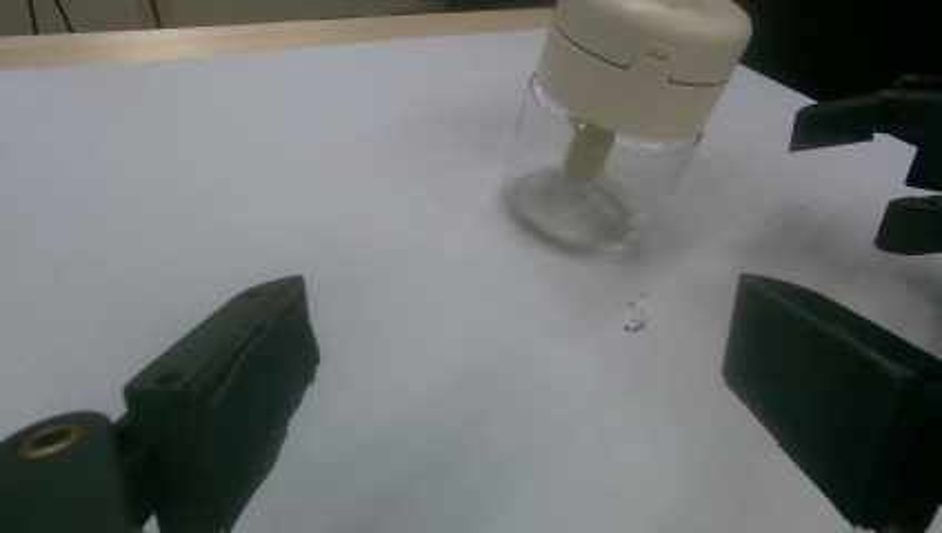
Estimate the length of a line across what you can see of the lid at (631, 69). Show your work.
Physical size ≈ 7.5 cm
Opposite edges: (538, 69), (732, 69)
Apparent size = 732 − 538 = 194 px
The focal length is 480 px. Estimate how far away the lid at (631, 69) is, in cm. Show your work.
Depth = focal length × physical size ÷ apparent size = 480 × 7.5 ÷ 194 = 18.6 cm
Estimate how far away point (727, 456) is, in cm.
18.2
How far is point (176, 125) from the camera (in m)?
0.255
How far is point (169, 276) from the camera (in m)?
0.189
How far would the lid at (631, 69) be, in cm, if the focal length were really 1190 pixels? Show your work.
Depth = focal length × physical size ÷ apparent size = 1190 × 7.5 ÷ 194 = 46.0 cm
